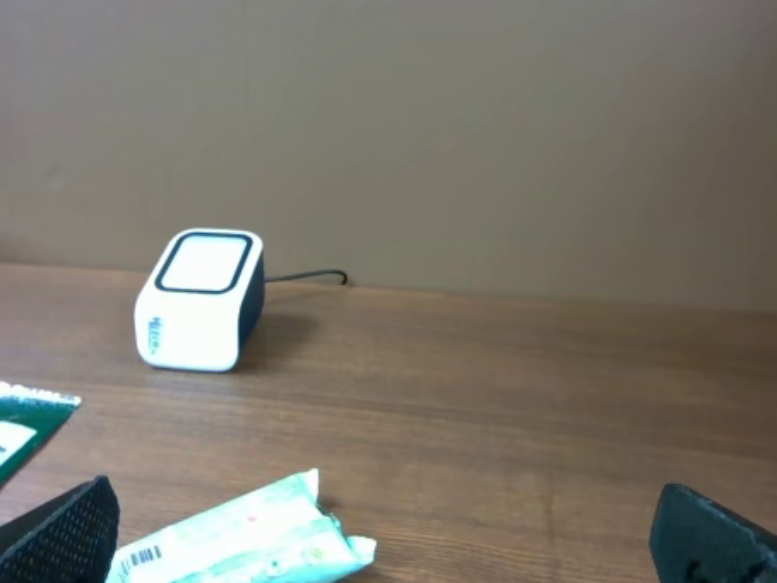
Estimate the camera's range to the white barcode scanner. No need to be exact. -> 45 cm
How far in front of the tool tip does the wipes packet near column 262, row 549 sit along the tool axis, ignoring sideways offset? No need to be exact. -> 12 cm
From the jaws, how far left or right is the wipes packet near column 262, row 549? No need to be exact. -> 6 cm left
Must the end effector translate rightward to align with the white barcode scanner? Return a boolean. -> false
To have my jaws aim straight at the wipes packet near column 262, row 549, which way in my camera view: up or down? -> down
